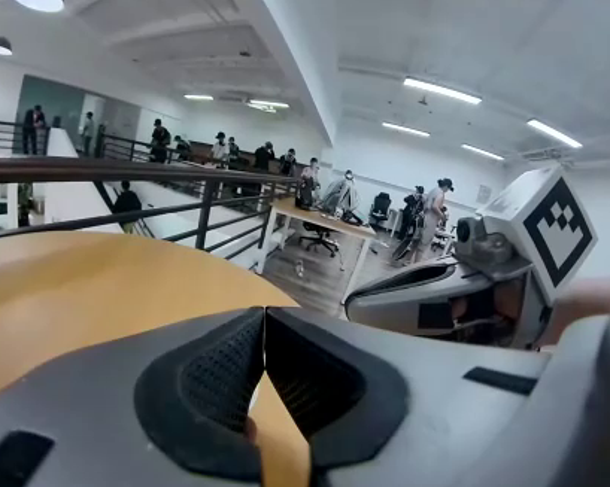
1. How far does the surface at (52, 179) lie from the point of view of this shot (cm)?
40.2 centimeters
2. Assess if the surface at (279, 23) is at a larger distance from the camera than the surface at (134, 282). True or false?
true
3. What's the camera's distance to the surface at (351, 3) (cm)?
206.8 centimeters
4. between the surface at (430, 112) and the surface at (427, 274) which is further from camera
the surface at (430, 112)
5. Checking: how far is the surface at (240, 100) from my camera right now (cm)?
513.4 centimeters
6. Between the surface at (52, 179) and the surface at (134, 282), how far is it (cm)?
43.5 centimeters
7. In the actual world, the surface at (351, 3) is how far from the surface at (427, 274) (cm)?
381.5 centimeters
